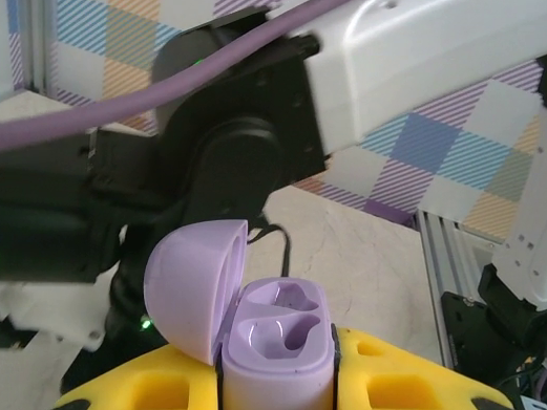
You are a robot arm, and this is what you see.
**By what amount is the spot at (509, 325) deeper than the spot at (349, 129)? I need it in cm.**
23.6 cm

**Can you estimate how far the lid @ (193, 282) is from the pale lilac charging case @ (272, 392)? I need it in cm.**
2.1 cm

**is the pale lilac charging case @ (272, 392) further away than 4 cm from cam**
yes

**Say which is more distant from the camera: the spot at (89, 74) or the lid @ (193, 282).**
the spot at (89, 74)

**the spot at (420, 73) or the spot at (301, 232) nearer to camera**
the spot at (420, 73)

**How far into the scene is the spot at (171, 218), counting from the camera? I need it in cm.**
17.2 cm

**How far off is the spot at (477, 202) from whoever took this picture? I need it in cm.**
72.6 cm

